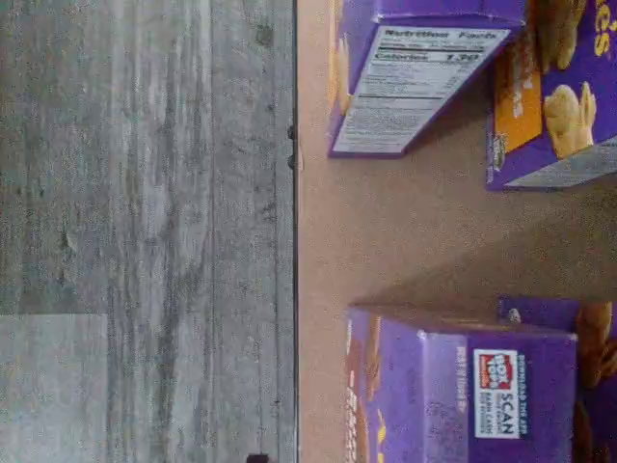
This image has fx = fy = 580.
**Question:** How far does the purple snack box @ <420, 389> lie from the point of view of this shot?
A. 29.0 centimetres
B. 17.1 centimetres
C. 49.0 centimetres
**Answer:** B

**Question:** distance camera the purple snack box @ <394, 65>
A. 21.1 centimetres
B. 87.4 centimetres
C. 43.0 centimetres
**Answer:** A

